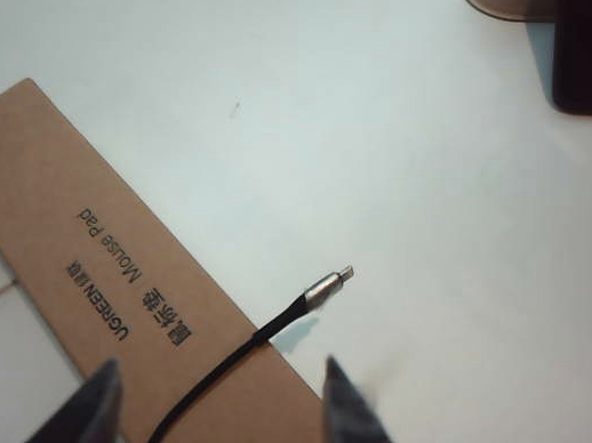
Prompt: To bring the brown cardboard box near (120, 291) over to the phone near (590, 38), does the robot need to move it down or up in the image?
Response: up

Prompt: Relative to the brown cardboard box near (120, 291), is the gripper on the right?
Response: yes

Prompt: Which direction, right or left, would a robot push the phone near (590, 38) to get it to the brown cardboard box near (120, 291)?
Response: left

